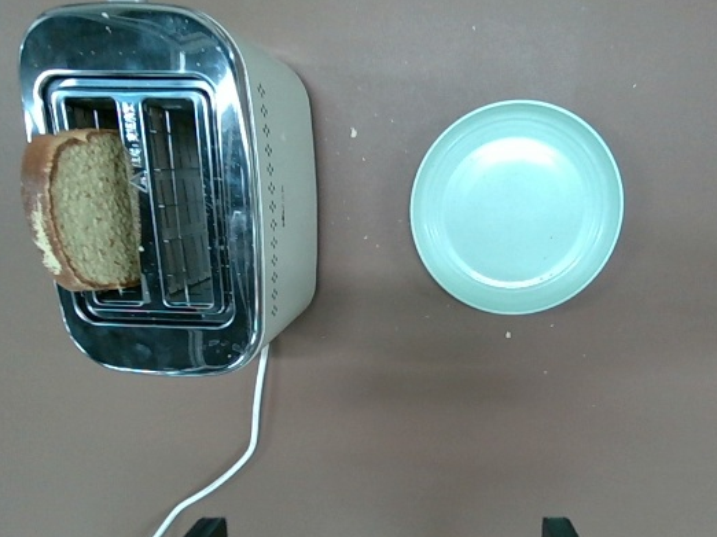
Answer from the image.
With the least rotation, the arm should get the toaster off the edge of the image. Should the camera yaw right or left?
right
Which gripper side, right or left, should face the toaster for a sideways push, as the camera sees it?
left
